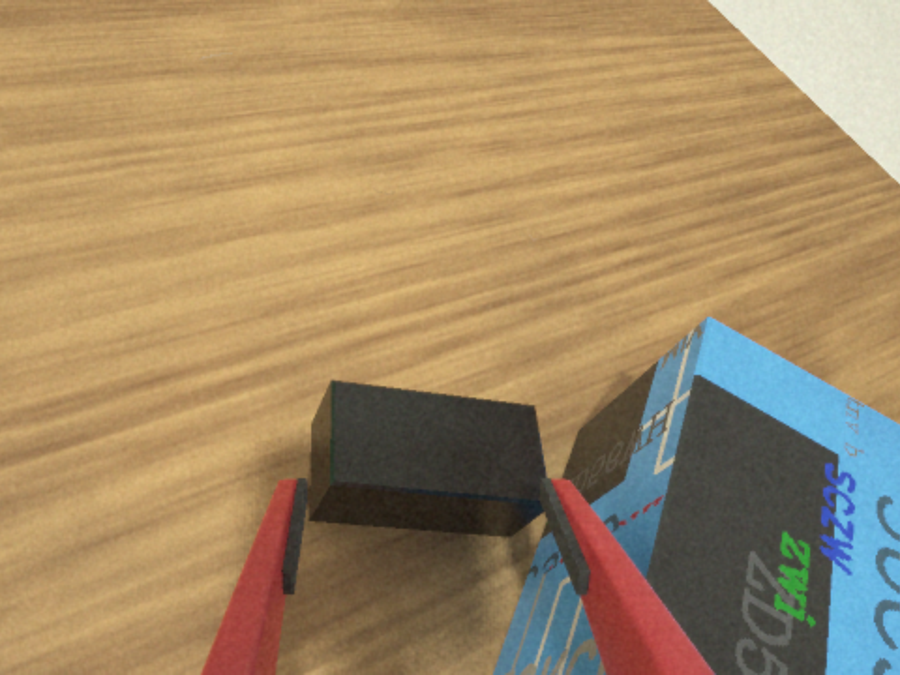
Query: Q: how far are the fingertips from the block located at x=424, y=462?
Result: 0.019m
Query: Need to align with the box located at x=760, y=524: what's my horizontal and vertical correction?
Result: right 0.059m and down 0.001m
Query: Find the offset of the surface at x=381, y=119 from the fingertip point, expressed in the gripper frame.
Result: left 0.006m, up 0.057m and forward 0.146m
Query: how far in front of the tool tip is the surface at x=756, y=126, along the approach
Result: 0.215m
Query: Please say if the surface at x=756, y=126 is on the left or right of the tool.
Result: right
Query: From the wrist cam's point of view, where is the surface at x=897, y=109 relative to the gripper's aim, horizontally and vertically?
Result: right 0.257m and up 0.053m
